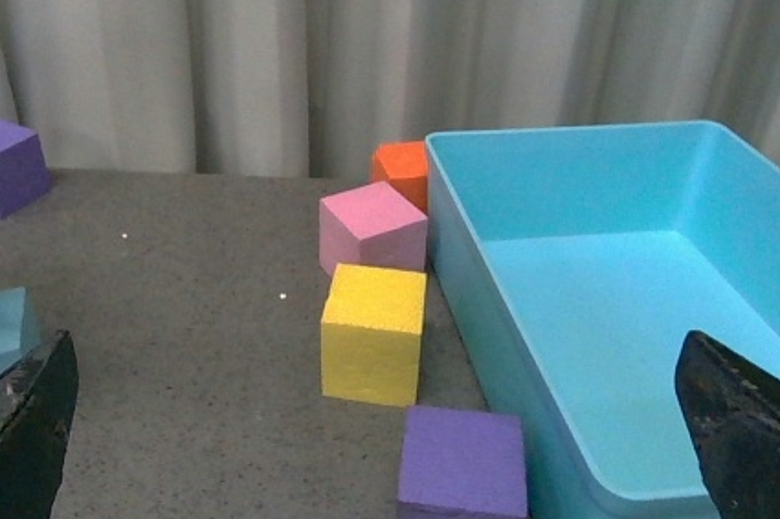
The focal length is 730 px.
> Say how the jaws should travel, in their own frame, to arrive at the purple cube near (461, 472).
2.6 in right, 8.5 in down, 6.0 in forward.
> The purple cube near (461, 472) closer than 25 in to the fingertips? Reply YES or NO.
YES.
